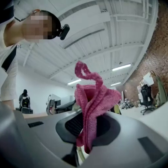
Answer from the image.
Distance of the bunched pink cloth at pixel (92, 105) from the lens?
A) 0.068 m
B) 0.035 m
A

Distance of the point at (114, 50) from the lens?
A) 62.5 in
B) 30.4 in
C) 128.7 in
A

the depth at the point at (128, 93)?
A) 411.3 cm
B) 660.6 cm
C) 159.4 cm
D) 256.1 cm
A

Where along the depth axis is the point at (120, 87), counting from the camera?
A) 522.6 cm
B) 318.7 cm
A

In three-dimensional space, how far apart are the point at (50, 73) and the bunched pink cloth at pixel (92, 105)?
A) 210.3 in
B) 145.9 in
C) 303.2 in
B

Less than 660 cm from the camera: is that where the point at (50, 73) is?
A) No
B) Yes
B

